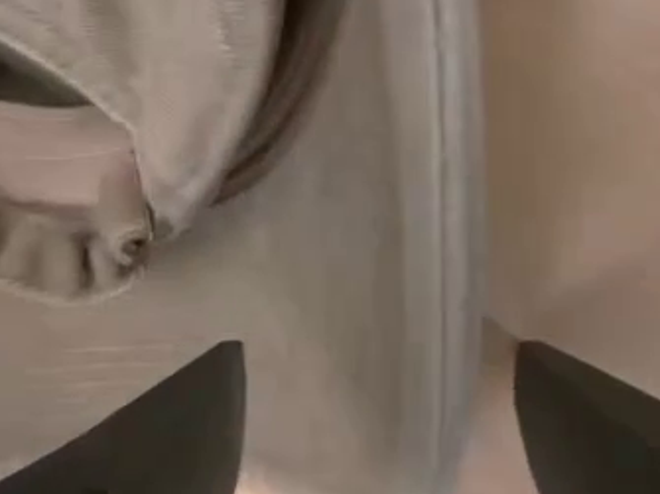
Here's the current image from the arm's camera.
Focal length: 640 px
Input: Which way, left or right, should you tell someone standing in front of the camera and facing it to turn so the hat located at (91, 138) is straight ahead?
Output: Right
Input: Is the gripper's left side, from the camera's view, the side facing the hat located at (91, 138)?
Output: Yes
